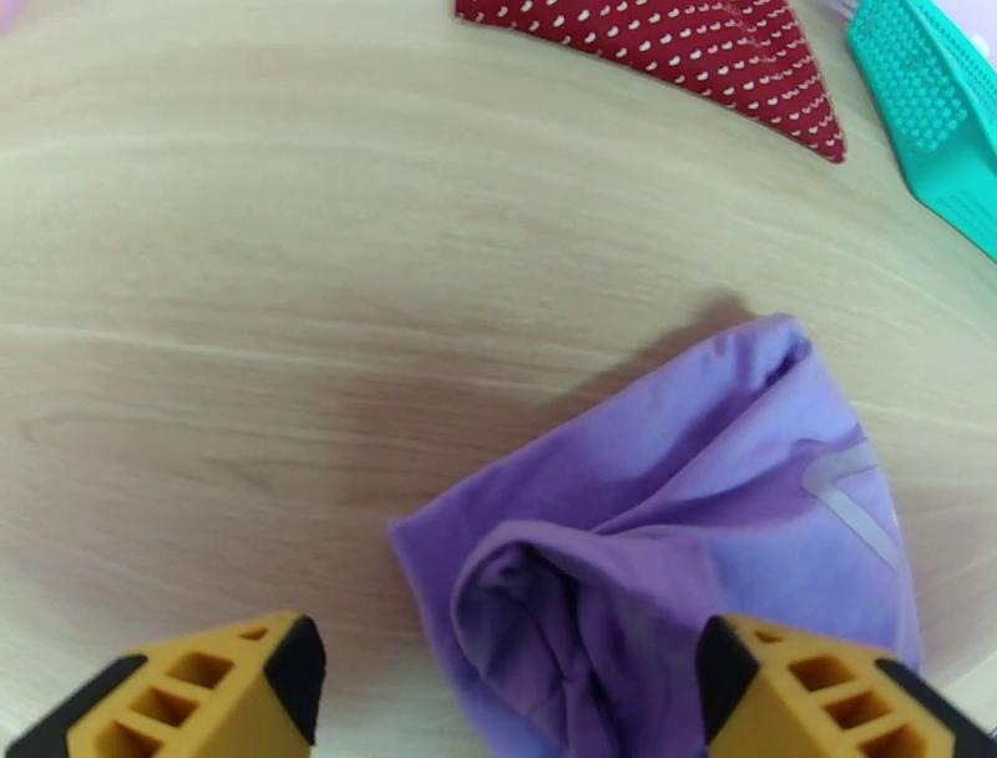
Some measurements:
### Which way along the left-right axis of the frame is the fabric located at (722, 488) from the hand?
right

### Would a 100 mm advance along the gripper axis move the fingertips beyond the level of the fabric located at (722, 488)?
yes

### In this gripper-camera shot, is the red cloth located at (742, 54) positioned more than 600 mm from the fingertips, measured point to point?
no

### To be placed on the fabric located at (722, 488), does the red cloth located at (742, 54) have to go down or up in the frame?
down

